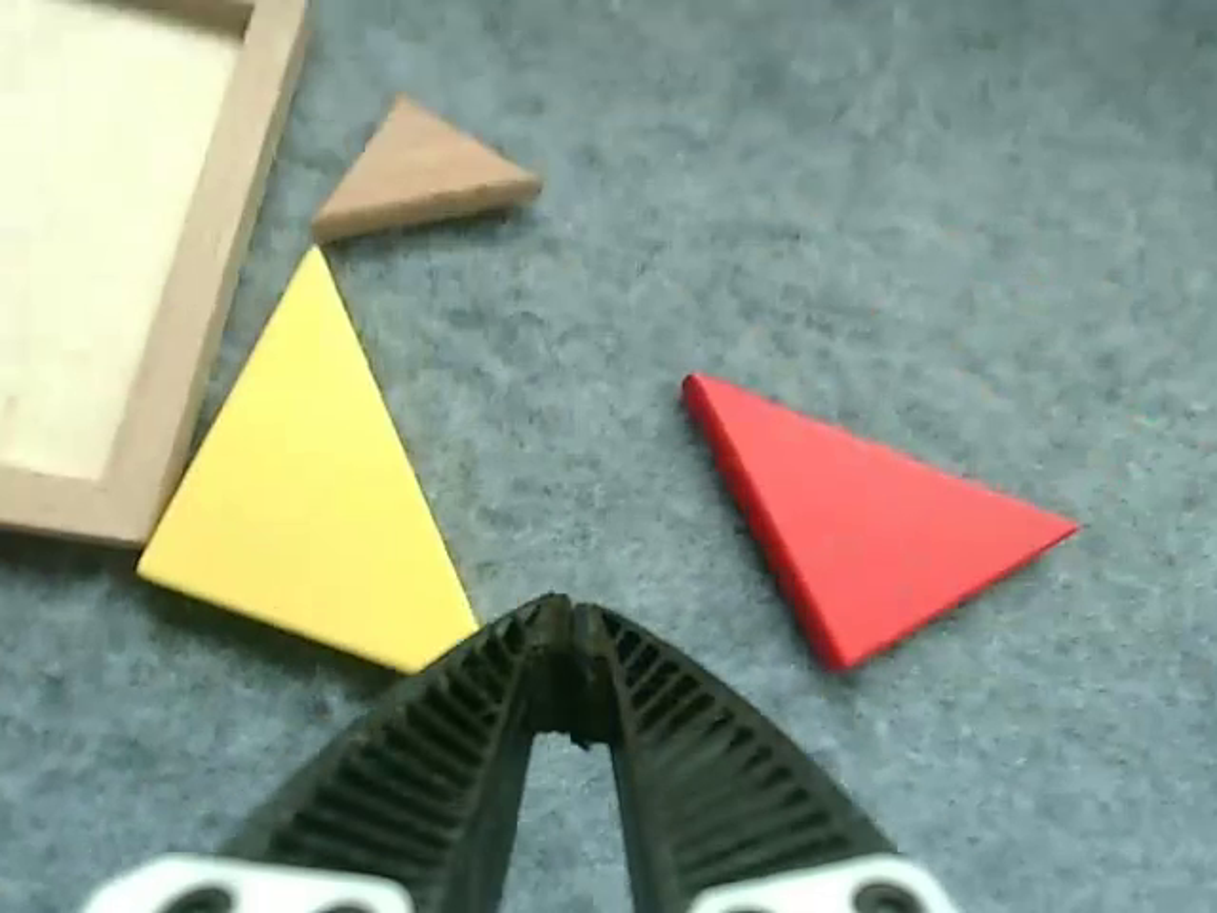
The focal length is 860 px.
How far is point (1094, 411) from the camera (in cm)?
21.2
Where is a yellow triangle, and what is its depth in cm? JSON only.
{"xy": [297, 524], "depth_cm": 15.2}
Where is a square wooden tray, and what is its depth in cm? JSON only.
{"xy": [145, 105], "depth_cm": 17.3}
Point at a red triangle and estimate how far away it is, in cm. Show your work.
Pixel: (877, 541)
Opposite edges: (808, 635), (884, 446)
Size in the image = √((884 - 808)² + (635 - 446)²) = 204 px
Physical size ≈ 4.4 cm
Depth = focal length · physical size / size in the image = 860 · 4.4 / 204 = 18.5 cm
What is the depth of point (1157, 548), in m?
0.21
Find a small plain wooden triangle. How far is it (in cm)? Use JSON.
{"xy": [421, 172], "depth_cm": 17.5}
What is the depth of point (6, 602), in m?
0.15
